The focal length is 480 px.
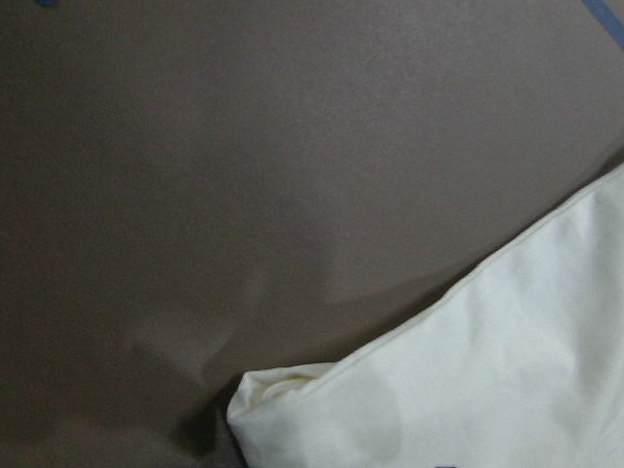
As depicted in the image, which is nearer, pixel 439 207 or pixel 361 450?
pixel 361 450

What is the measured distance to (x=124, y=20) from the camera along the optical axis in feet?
0.468

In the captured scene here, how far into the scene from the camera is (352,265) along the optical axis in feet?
0.601

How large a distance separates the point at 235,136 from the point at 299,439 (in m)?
0.101

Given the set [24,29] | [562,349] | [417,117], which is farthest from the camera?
[562,349]

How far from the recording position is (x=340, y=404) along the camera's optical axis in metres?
0.164

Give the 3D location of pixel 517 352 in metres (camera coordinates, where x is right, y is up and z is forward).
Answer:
(0.089, -0.052, 0.210)

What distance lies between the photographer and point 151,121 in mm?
148

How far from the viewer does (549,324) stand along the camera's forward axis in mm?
222

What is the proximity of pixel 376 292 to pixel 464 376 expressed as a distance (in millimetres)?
50

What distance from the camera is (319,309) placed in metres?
0.179

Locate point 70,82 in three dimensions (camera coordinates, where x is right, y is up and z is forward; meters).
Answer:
(-0.069, 0.044, 0.138)

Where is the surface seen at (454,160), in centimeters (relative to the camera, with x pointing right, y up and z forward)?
(5.9, 3.0, 20.0)

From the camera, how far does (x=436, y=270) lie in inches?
7.90

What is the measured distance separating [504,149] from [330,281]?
0.099 metres

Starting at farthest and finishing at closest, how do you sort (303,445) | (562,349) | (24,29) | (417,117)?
1. (562,349)
2. (417,117)
3. (303,445)
4. (24,29)

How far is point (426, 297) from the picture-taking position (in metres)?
0.199

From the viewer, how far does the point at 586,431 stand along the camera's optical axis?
0.226 metres

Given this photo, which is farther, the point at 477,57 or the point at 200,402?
the point at 477,57

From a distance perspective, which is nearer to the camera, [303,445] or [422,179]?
[303,445]

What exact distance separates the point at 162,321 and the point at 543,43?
197 mm

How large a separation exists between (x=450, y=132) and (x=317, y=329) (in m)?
0.096
